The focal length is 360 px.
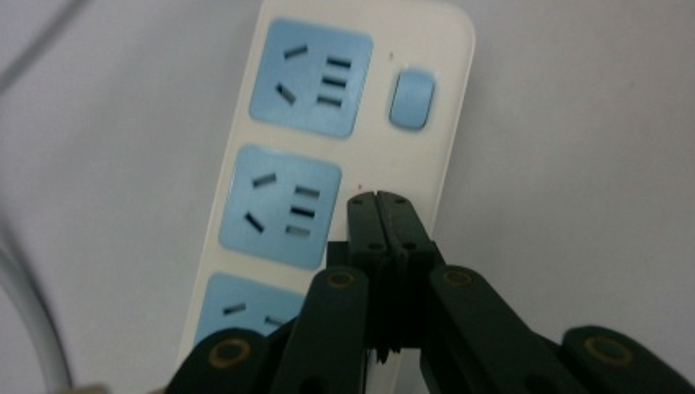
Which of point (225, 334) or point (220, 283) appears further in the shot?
point (220, 283)

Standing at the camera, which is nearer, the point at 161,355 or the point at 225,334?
the point at 225,334

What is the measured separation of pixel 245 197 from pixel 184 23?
0.090m

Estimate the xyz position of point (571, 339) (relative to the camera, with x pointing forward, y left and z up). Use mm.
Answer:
(57, -36, -23)

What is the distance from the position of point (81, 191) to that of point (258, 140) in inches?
3.69

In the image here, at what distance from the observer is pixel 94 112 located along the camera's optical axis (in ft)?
0.509

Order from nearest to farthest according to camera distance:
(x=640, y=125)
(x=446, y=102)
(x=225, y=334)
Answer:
(x=225, y=334) → (x=446, y=102) → (x=640, y=125)

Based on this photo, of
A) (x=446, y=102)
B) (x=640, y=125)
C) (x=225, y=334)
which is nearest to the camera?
(x=225, y=334)

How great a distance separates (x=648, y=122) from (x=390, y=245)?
5.08 inches

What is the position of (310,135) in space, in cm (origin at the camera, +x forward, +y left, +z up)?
(11.9, 1.2, 2.1)

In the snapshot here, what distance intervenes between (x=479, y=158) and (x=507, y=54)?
4.4 centimetres

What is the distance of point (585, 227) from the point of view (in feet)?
0.454

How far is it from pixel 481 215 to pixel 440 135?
0.043 m

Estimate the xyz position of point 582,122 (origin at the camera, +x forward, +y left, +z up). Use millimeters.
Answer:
(140, -93, 30)

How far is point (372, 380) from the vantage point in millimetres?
95

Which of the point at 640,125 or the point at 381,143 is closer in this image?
the point at 381,143

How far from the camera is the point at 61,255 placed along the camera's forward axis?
0.505ft

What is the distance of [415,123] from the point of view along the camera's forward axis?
0.383 feet

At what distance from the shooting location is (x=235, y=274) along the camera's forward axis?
0.401 ft

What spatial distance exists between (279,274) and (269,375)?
2.54 inches

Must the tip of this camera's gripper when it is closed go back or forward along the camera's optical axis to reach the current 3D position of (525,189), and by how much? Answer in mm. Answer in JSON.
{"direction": "forward", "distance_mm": 27}

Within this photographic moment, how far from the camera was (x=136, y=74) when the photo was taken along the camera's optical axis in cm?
15.4

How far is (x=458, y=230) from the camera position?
142 millimetres

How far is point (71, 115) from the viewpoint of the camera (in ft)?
0.512

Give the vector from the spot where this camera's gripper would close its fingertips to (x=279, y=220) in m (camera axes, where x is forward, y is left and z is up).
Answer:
(0.007, 0.033, 0.000)

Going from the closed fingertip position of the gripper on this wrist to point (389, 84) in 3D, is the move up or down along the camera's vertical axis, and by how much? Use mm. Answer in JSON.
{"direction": "up", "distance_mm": 45}

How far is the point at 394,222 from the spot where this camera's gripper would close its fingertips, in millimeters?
28
